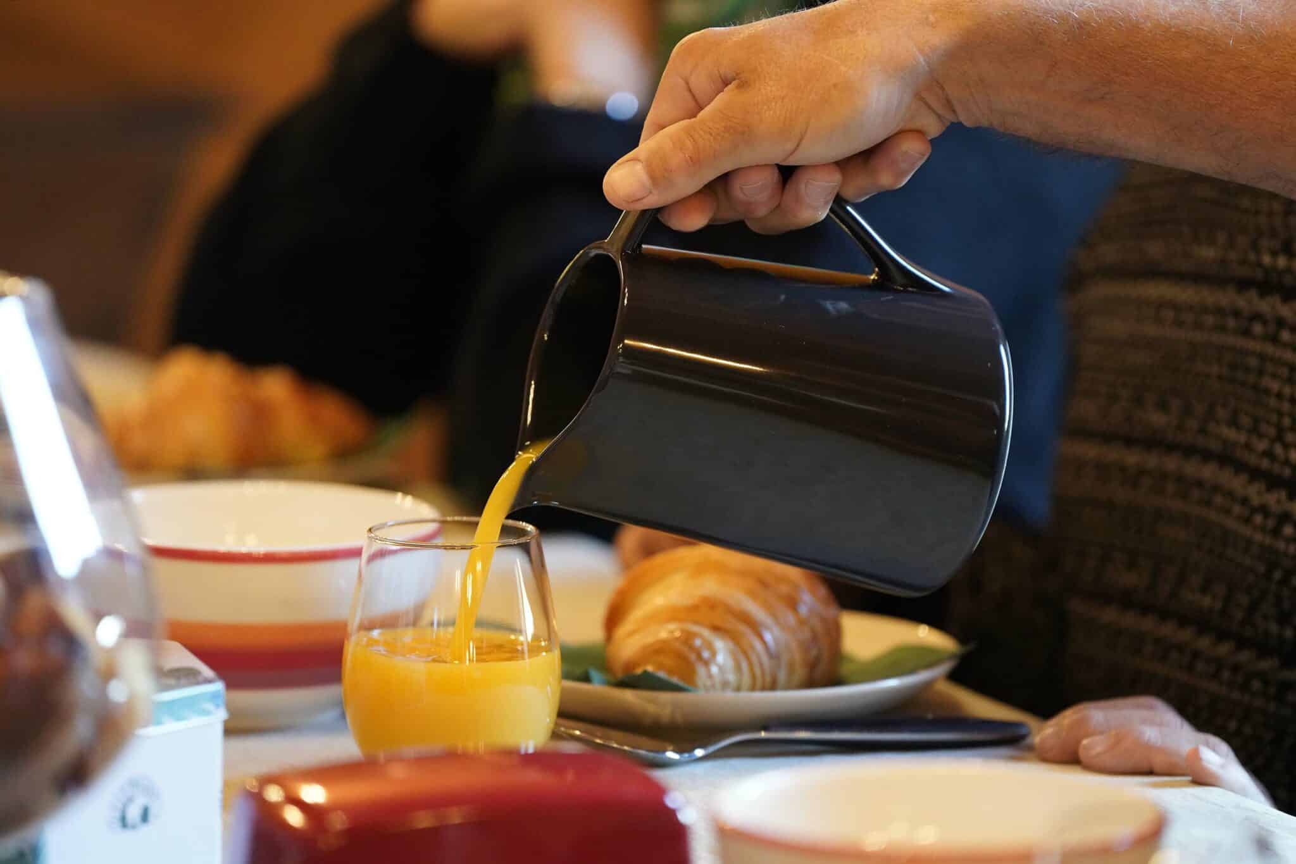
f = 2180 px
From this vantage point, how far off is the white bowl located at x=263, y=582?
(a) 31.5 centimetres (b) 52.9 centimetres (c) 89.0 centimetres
c

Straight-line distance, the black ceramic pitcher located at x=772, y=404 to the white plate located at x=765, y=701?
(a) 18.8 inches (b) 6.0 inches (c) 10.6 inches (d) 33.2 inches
b

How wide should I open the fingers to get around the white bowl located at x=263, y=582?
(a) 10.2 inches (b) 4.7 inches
b

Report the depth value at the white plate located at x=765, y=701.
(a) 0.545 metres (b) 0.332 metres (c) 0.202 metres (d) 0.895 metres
d

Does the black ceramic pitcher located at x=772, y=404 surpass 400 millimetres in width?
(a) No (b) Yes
a

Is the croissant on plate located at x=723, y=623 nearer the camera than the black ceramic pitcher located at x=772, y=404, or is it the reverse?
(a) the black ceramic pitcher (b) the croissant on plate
a

